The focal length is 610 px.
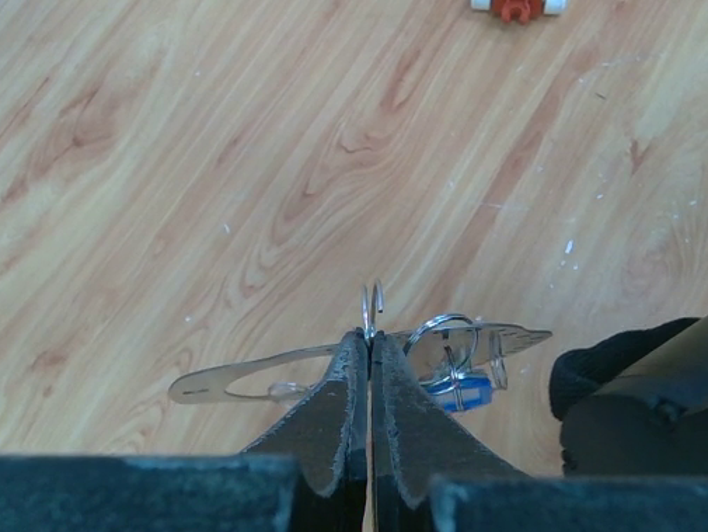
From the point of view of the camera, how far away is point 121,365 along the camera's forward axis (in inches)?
15.46

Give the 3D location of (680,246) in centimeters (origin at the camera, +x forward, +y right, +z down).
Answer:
(35.2, 19.4, -1.2)

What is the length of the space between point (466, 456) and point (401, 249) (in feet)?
1.007

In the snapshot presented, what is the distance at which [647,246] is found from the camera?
355 mm

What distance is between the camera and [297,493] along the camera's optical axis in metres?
0.034

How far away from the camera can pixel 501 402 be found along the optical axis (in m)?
0.344

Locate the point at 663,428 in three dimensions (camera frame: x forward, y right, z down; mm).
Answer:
(106, 56, 29)

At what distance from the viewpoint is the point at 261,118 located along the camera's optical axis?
0.427m

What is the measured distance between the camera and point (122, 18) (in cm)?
47.5

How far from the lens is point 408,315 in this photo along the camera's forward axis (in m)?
0.369

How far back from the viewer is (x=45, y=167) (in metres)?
0.447

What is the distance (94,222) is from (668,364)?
0.394 m

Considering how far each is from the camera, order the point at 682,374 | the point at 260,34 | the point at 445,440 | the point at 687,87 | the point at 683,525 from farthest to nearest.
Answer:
the point at 260,34 > the point at 687,87 > the point at 682,374 > the point at 445,440 > the point at 683,525

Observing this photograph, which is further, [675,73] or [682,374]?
[675,73]

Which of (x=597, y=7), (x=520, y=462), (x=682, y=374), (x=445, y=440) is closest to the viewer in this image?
(x=445, y=440)

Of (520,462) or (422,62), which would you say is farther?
(422,62)

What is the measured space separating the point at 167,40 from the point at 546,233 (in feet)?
1.024

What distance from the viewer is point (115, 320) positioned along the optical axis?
15.85 inches

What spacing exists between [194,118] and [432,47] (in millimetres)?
175

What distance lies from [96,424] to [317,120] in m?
0.245

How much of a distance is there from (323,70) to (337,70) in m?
0.010

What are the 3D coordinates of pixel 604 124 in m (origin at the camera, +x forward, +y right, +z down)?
(0.382, 0.161, -0.091)

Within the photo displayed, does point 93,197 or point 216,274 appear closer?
point 216,274
